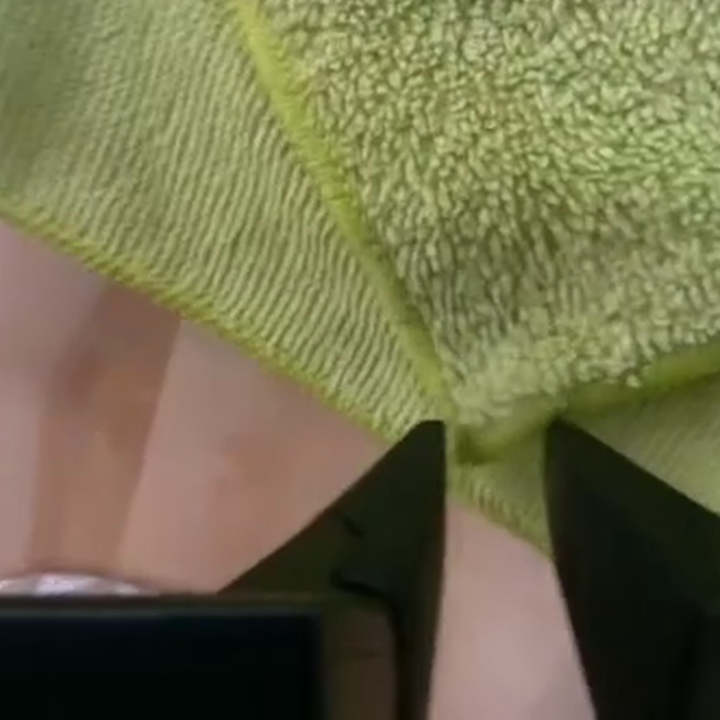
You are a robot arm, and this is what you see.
Please give the horizontal and the vertical move that line up the jaws with the towel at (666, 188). Use a full sentence. Before approaching the towel, the arm must first move 0.021 metres to the right and 0.041 metres up.
What depth would a depth sensor at the camera report for the towel? Use a full sentence. The camera is separated from the towel by 0.099 metres.
